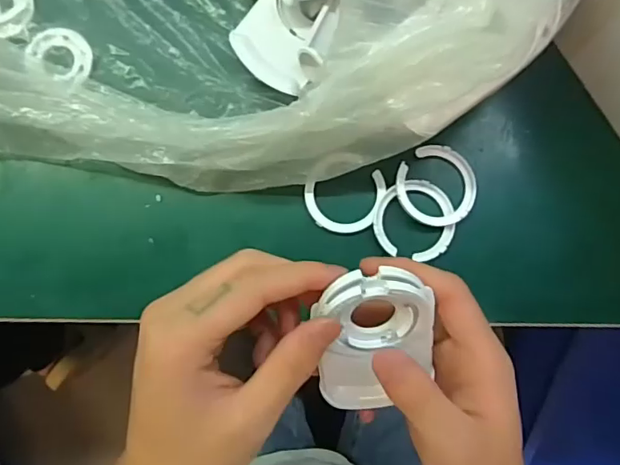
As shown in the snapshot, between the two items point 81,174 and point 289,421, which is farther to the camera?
point 289,421

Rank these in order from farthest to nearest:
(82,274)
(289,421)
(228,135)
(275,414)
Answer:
(289,421) > (82,274) > (228,135) > (275,414)

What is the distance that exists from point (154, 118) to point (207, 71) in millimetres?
52

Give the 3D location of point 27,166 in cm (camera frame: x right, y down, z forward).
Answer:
(-18.5, -4.2, 33.8)

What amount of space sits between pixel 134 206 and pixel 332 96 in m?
0.15

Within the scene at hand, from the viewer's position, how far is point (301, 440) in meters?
0.51

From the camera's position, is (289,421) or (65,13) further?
(289,421)

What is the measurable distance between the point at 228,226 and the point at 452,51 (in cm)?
16.6

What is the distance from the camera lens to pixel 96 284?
32.8cm

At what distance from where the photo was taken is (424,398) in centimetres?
22.0

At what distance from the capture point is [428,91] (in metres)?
0.26

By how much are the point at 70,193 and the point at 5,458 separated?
92.0 cm

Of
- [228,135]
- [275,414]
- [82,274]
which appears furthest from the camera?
[82,274]

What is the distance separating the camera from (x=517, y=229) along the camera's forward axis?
1.133ft

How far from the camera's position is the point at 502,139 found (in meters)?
0.34

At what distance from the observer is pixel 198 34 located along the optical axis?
34.0 centimetres

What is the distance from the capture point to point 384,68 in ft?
0.85

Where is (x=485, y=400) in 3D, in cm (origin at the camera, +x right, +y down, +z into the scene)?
(7.9, 7.7, 23.3)

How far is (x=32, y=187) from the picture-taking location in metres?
0.34

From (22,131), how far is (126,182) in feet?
0.22

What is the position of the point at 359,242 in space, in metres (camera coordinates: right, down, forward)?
(0.030, 0.007, 0.327)

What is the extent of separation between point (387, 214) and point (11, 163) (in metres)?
0.25

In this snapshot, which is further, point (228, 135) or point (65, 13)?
point (65, 13)
